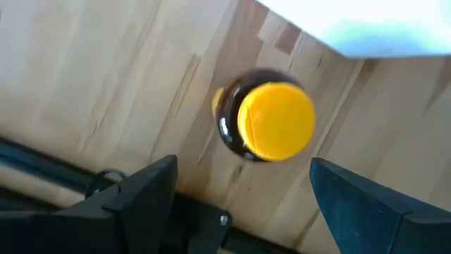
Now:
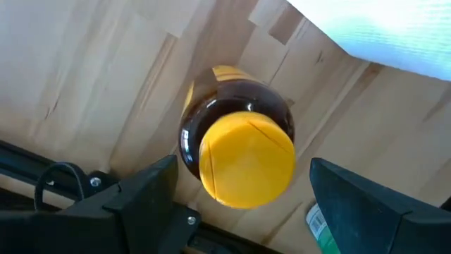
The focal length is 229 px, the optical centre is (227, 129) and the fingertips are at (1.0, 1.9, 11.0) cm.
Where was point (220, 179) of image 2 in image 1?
[258, 130]
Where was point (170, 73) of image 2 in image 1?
[195, 87]
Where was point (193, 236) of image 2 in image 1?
[226, 238]
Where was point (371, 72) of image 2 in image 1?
[366, 71]
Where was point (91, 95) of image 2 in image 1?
[131, 111]
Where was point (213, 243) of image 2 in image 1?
[247, 244]
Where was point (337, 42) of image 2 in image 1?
[332, 46]
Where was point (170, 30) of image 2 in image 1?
[195, 51]
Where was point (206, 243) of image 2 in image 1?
[240, 245]
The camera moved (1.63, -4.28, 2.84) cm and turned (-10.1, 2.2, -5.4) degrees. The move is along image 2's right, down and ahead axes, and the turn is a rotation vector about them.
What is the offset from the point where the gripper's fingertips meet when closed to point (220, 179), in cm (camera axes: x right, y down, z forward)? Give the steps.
Match in image 1: (258, 130)
Lens distortion: small
Without the rotation = (258, 130) rotated by (10.1, -2.2, 5.4) degrees = (251, 92)
Parallax in y = 92 − 179 = -87 px
Pixels from centre = 92 − 129 = -37 px
Depth = (focal length × move down − pixels from centre × move ahead) / parallax = (229 × (-4.28) − (-37) × 2.84) / (-87) = (-980.12 − (-105.08)) / (-87) = -875.04 / (-87) = 10.1 cm
Right of the camera = (x − centre x) × depth / focal length = (220 − 227) × 10.1 / 229 = -0.3 cm
Down from the camera = (y − centre y) × depth / focal length = (179 − 129) × 10.1 / 229 = 2.2 cm
Offset = (right, down, depth) − fingertips = (-0.3, 2.2, 10.1) − (1.0, 1.9, 11.0) = (-1.3, 0.3, -0.9) cm
Would the fingertips close on that exact spot? yes
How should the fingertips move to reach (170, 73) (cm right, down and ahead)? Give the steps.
Match in image 1: (195, 87)
Lens distortion: small
Without the rotation = (195, 87) rotated by (10.1, -2.2, 5.4) degrees = (190, 40)
Parallax in y = 40 − 73 = -33 px
Pixels from centre = 40 − 129 = -89 px
Depth = (focal length × move down − pixels from centre × move ahead) / parallax = (229 × (-4.28) − (-89) × 2.84) / (-33) = (-980.12 − (-252.76)) / (-33) = -727.36 / (-33) = 22.0 cm
Right of the camera = (x − centre x) × depth / focal length = (170 − 227) × 22.0 / 229 = -5.5 cm
Down from the camera = (y − centre y) × depth / focal length = (73 − 129) × 22.0 / 229 = -5.4 cm
Offset = (right, down, depth) − fingertips = (-5.5, -5.4, 22.0) − (1.0, 1.9, 11.0) = (-6.5, -7.3, 11.0) cm
Would the fingertips close on that exact spot? no
